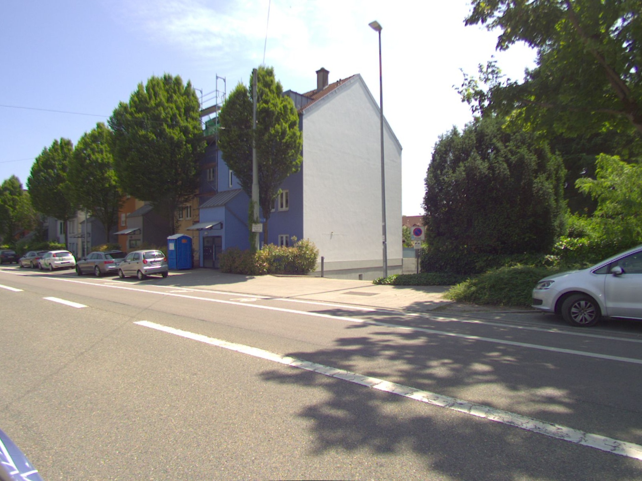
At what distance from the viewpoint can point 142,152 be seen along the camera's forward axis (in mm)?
25390

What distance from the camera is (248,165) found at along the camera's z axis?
2135 centimetres

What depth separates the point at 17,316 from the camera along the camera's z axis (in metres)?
8.46

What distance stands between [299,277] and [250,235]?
11.1 feet

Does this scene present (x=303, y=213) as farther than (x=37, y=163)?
No

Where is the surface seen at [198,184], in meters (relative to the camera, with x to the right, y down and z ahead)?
(-8.64, -3.80, 28.05)

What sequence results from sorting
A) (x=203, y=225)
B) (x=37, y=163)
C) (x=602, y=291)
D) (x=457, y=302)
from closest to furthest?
(x=602, y=291) → (x=457, y=302) → (x=203, y=225) → (x=37, y=163)

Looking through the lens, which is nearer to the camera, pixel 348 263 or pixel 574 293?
pixel 574 293

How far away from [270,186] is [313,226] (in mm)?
4052

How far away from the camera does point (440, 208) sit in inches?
621

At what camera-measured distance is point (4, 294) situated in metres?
12.9

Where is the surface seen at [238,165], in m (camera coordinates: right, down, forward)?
(-4.52, -4.04, 22.00)

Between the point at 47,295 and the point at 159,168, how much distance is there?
15.1 m

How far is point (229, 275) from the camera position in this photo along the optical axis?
21906 mm

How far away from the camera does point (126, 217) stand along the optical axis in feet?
131

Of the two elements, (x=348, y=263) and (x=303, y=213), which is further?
(x=348, y=263)

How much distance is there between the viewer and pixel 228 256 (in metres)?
21.9

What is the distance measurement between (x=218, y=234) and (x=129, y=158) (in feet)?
26.2

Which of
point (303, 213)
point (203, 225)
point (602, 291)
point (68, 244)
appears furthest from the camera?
point (68, 244)

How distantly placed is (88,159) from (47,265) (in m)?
9.39

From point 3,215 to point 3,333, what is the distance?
59.3 m

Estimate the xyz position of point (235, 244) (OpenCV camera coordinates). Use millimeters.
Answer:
(-5395, 247, 25195)

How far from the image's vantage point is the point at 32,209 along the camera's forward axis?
47911 millimetres
